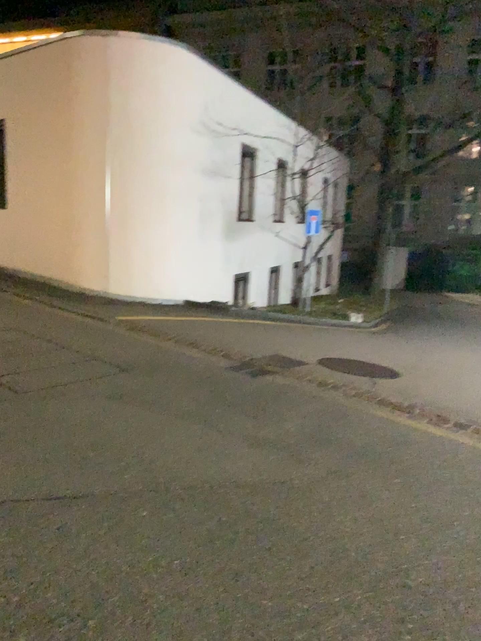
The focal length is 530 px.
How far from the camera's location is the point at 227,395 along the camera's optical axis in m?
4.93

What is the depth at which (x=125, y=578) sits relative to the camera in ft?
7.72

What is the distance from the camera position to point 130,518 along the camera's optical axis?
2.82 metres

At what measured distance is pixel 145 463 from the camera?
3457 millimetres

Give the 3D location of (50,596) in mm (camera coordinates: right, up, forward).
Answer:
(-786, -1172, 2209)

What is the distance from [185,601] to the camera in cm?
225

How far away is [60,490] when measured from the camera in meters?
3.02

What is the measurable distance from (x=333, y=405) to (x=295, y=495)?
1789mm

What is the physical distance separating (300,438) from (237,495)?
107 centimetres

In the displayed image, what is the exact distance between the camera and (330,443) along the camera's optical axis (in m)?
4.07

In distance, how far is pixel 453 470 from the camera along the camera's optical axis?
12.4ft

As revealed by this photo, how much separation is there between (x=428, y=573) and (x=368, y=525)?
43 cm

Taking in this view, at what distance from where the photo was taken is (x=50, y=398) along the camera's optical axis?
14.4 feet

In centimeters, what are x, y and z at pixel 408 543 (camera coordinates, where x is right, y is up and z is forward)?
(90, -123, 285)

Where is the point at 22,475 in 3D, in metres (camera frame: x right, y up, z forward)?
(-1.28, -0.96, 3.13)

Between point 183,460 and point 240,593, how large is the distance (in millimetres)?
1300
